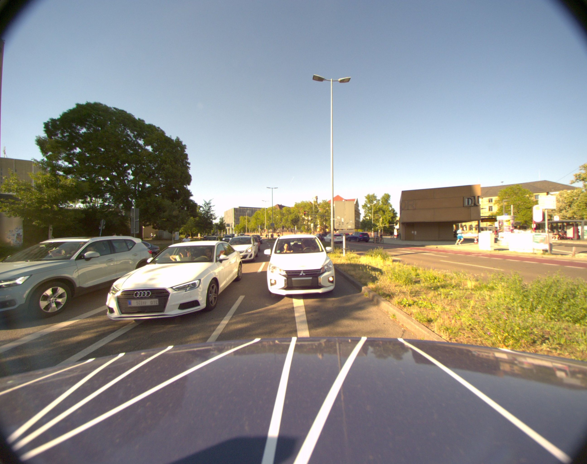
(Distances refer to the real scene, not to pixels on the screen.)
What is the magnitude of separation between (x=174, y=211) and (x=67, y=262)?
56.0ft

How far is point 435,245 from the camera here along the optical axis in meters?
22.9

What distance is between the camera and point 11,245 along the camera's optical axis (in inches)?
505

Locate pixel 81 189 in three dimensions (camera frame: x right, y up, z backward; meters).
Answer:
(-10.88, 2.29, -10.51)

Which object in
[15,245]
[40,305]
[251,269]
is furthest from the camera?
[15,245]

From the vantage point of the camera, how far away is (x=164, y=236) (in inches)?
1722

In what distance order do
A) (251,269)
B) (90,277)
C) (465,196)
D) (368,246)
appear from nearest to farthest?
(90,277) → (251,269) → (368,246) → (465,196)

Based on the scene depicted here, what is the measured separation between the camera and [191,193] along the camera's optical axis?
32483 millimetres

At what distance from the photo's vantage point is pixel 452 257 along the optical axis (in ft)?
41.5

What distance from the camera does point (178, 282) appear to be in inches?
150

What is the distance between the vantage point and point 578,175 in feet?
185

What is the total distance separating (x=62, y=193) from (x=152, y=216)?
66.5ft

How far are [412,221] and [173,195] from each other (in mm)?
35676

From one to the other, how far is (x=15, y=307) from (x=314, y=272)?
554 cm

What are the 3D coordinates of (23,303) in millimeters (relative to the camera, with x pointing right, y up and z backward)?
(-4956, -1269, -3769)

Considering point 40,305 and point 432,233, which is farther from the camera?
point 432,233

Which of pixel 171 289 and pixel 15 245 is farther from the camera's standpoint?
pixel 15 245

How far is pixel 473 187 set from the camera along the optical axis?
88.7ft

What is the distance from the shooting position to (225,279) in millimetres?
5296

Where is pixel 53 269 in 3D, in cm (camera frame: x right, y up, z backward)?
(-521, -76, -445)

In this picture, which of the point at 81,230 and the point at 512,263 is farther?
the point at 81,230

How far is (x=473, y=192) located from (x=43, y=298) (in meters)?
37.2

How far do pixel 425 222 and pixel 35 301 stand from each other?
38.4 meters
